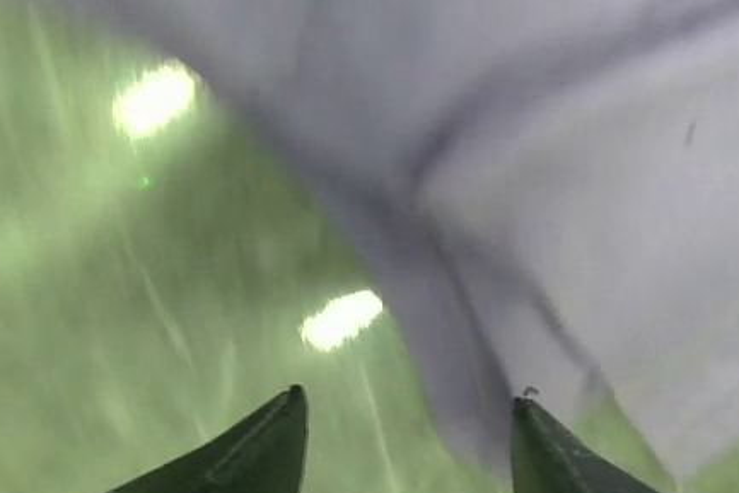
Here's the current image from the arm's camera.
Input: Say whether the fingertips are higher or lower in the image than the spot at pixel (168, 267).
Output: In the image, the fingertips appear lower than the spot at pixel (168, 267).
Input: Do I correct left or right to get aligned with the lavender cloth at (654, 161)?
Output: Right, as far as I can tell.
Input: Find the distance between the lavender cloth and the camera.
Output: I'd estimate 0.20 m.
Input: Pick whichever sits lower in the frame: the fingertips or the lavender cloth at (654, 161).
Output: The fingertips are lower in the frame.
